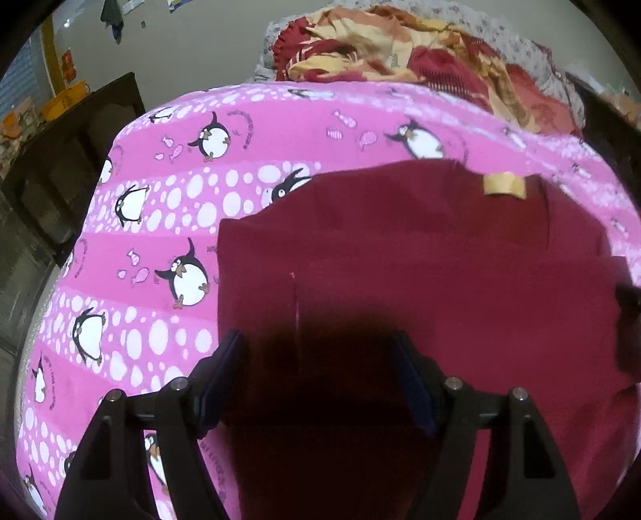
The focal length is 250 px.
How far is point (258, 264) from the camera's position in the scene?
0.147 meters

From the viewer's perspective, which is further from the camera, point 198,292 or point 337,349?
point 198,292

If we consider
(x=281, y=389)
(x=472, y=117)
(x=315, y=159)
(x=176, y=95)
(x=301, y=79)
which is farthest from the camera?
(x=176, y=95)

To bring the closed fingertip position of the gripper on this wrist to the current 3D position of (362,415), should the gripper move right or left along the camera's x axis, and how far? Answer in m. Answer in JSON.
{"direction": "right", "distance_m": 0.024}

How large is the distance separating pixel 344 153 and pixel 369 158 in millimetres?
21

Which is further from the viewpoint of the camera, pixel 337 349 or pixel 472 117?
pixel 472 117

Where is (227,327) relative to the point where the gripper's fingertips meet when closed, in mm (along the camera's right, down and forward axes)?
(-51, -1, 1)

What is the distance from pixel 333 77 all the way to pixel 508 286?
1.159ft

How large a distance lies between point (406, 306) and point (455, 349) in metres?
0.040

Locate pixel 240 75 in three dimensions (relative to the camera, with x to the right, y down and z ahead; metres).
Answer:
(-0.384, -0.970, 0.918)

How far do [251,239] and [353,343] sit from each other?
93 mm

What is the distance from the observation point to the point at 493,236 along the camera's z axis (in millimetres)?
150

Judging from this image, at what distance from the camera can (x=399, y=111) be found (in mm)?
194

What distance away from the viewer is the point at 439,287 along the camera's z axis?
0.134 meters

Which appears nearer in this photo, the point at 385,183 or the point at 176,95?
the point at 385,183

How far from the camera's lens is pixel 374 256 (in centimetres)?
14.6

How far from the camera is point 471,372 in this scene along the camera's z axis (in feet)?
0.371

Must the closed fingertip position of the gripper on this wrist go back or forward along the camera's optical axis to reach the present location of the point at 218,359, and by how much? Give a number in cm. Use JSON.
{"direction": "back", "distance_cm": 3.9}

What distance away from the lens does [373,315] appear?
0.415 feet

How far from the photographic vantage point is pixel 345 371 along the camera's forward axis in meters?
0.117

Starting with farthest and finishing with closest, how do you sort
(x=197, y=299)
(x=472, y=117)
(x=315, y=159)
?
(x=472, y=117) > (x=315, y=159) > (x=197, y=299)

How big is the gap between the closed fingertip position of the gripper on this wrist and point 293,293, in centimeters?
2.5

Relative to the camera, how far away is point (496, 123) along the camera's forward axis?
25.7 centimetres

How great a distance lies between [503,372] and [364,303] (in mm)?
102

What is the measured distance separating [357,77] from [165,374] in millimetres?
436

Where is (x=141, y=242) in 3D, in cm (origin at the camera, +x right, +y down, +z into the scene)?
(-16.4, -2.4, 18.7)

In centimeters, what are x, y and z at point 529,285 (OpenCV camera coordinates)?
(15.4, 1.2, 13.0)
